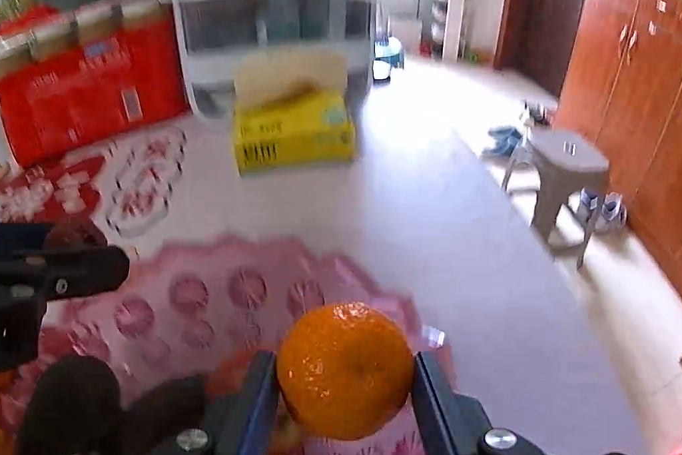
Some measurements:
Question: Quick question, how long is the yellow tissue box at column 304, row 128 (inches)? Number only.
Answer: 5.1

Question: width of the orange at column 344, row 360 (inches)? Number only.
Answer: 1.4

Question: Which is at a greater distance from the camera, the orange at column 344, row 360 or the pink plate?
Answer: pink plate

